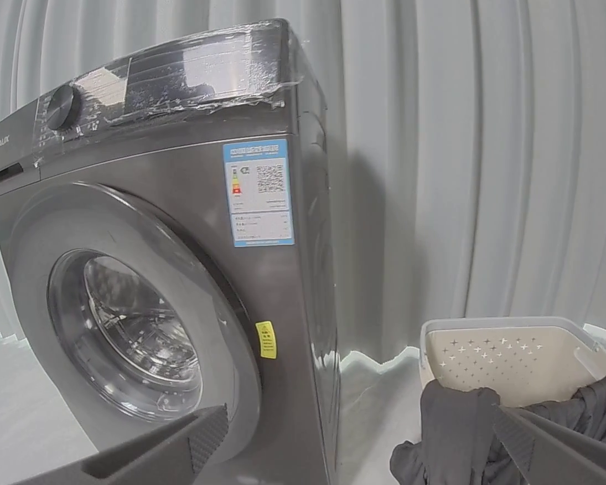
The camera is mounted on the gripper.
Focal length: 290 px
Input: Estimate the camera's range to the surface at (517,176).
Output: About 70.7 cm.
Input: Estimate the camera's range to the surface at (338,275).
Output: About 89.2 cm.
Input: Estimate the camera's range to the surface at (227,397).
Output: About 34.5 cm.
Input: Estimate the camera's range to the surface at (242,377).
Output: About 32.2 cm.
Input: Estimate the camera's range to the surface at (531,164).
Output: About 73.1 cm.
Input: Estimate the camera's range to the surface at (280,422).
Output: About 39.1 cm.
